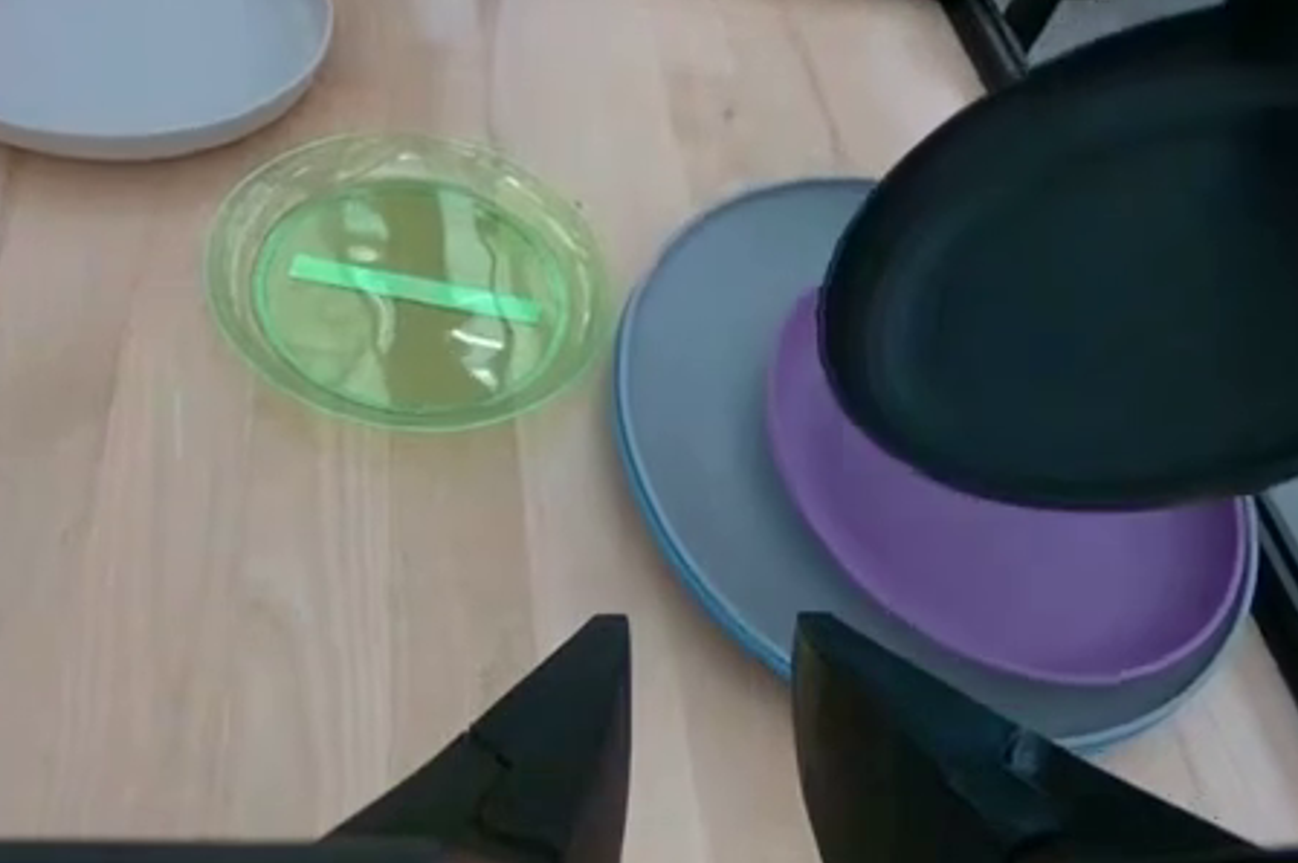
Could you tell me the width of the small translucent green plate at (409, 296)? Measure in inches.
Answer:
It measures about 6.2 in.
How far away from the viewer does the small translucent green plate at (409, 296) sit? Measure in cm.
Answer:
It's about 37.4 cm away.
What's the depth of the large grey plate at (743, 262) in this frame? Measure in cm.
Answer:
It's 40.8 cm away.
